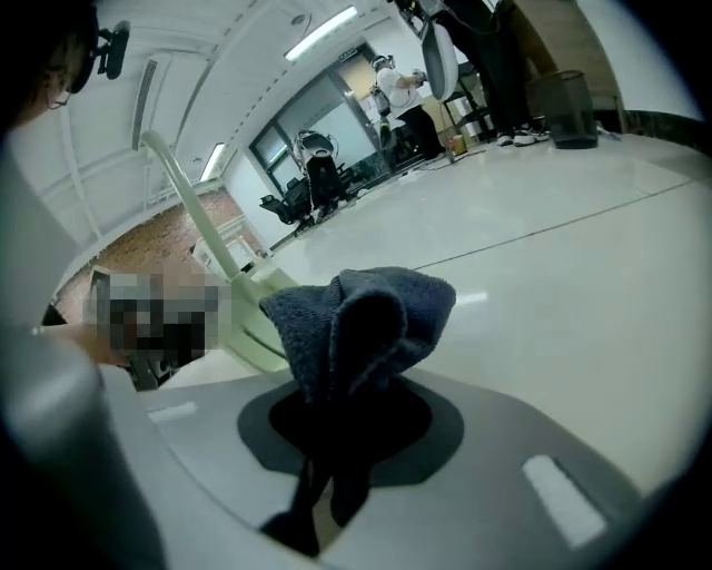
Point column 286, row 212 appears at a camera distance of 2.61 m.
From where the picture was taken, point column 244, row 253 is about 3.60 m away.
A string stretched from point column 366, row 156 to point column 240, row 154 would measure 3.03 m.
